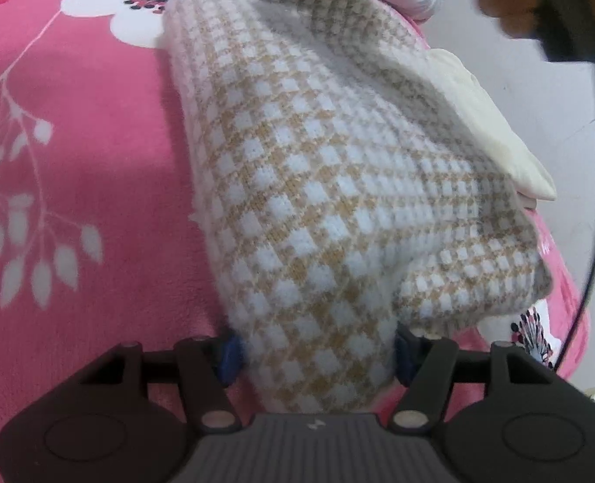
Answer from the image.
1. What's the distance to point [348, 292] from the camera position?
about 125 mm
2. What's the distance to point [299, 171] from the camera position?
about 139 mm
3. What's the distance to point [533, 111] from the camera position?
about 1061 mm
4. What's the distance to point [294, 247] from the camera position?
about 125 mm
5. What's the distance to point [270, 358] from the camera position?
about 119 mm
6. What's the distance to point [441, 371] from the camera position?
about 79 mm
